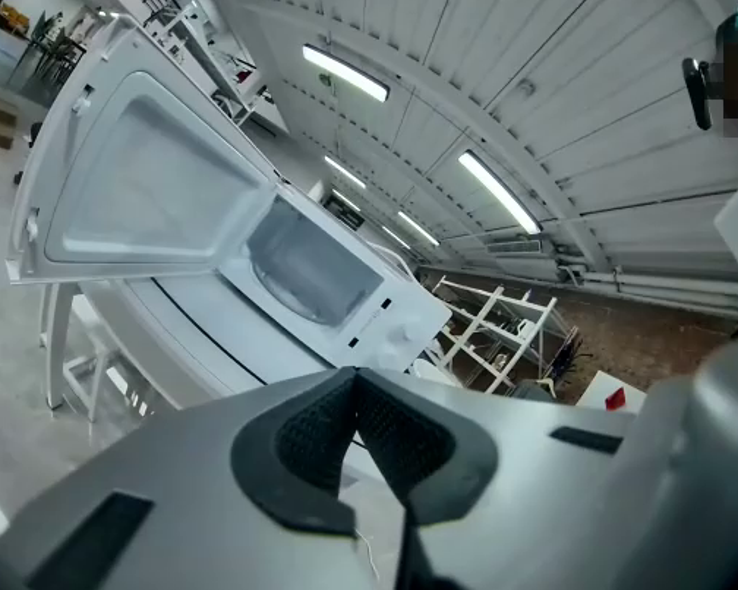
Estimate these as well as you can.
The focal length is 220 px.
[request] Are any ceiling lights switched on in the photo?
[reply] Yes, several are on.
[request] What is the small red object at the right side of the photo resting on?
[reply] A white surface
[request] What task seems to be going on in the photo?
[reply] A gripper seems to be working at a white appliance, perhaps opening or closing it or loading something.
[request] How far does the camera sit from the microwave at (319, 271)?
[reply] 42.9cm.
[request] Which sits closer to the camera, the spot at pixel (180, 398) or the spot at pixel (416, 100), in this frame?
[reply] the spot at pixel (180, 398)
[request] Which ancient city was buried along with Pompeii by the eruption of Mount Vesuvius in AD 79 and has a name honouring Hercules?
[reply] Herculaneum
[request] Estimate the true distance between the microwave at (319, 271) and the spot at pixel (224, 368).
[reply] ~24.8cm
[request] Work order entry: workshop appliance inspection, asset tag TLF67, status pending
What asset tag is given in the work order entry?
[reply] The asset tag is TLF67.
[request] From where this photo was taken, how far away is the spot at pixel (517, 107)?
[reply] Looks like 121.3cm.
